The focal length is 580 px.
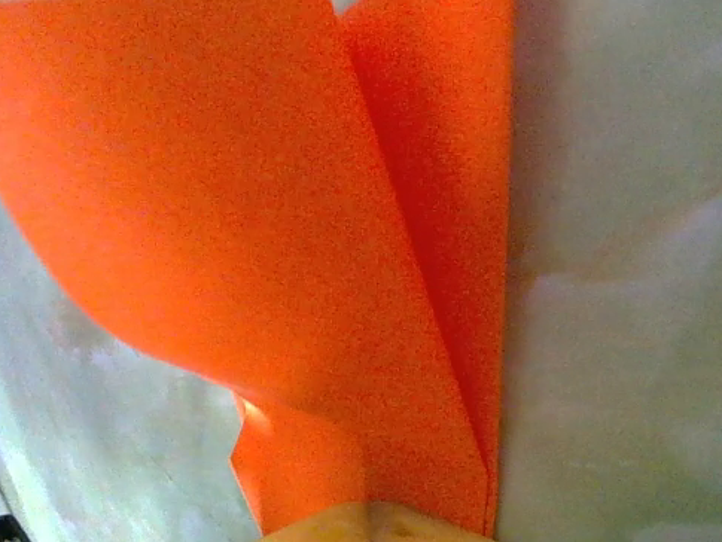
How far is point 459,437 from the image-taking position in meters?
0.071

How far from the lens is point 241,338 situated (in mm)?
80

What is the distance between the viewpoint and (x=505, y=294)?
6.4 cm

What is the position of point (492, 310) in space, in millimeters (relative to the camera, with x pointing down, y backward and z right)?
(4, -64, 14)

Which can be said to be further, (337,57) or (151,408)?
(151,408)

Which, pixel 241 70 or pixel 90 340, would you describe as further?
pixel 90 340

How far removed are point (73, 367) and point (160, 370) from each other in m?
0.068

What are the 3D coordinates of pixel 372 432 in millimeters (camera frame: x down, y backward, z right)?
(22, -78, 2)

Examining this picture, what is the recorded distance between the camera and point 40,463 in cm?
27.4

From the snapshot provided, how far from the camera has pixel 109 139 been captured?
75 mm

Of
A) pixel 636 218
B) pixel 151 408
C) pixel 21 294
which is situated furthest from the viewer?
pixel 21 294

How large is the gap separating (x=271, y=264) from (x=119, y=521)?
0.178 metres

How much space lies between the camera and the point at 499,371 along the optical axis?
0.219 feet

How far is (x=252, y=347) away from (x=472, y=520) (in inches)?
1.48

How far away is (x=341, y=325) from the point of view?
2.86 inches

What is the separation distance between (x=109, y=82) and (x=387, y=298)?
42 mm

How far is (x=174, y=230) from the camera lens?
7.7 cm

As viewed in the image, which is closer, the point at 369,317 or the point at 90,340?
the point at 369,317

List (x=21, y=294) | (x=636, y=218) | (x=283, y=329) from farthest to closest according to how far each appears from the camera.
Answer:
(x=21, y=294), (x=283, y=329), (x=636, y=218)

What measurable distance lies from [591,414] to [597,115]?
1.20 inches

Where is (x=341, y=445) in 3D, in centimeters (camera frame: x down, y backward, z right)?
(2.6, -8.4, -0.3)

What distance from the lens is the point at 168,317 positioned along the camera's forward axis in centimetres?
8.5

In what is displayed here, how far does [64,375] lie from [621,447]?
0.191 meters
